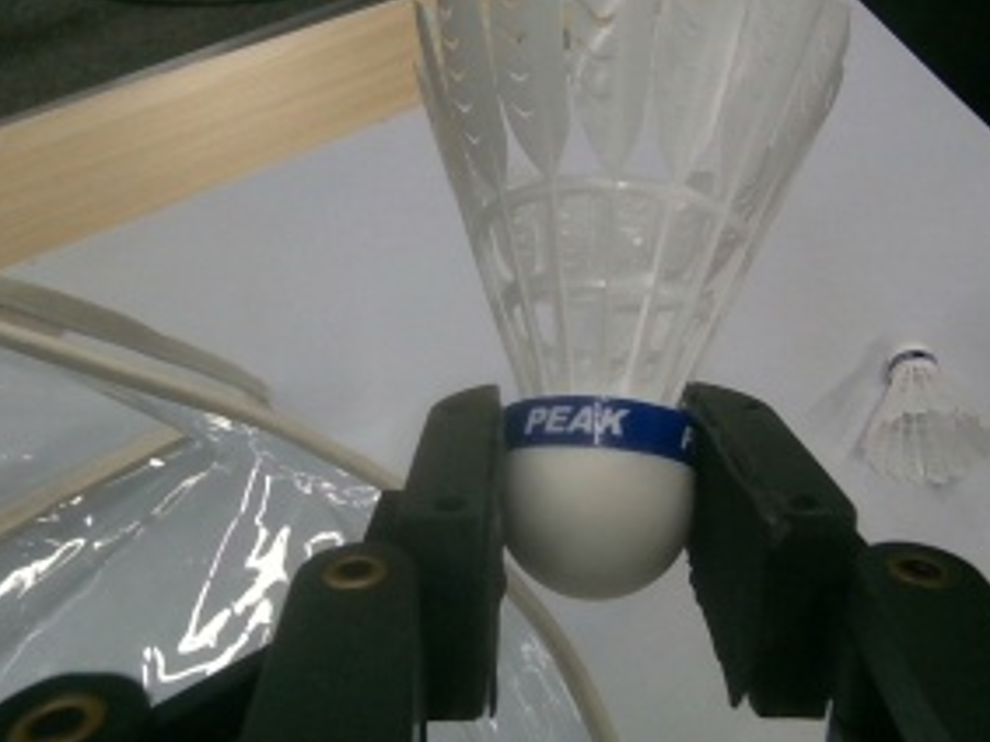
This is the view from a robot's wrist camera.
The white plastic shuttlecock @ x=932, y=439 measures 5.6 cm across.
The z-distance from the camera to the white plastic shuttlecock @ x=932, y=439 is 43.1 cm.
